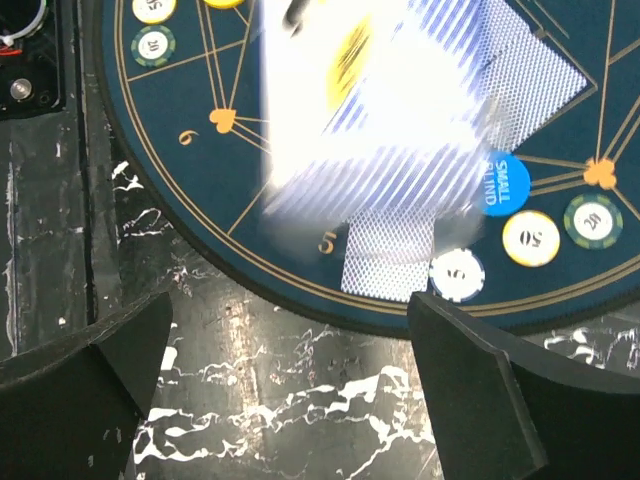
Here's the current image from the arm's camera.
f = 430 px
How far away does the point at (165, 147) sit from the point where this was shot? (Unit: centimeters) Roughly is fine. Estimated at 36 centimeters.
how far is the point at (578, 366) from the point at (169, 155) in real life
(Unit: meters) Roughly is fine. They're about 0.34 meters apart.
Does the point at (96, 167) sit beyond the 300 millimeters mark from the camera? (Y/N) Y.
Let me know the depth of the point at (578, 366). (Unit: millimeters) Its depth is about 84 millimeters.
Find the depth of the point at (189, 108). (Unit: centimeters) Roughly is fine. Somewhere near 36 centimeters.
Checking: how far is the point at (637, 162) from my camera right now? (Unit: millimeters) Approximately 333 millimeters.
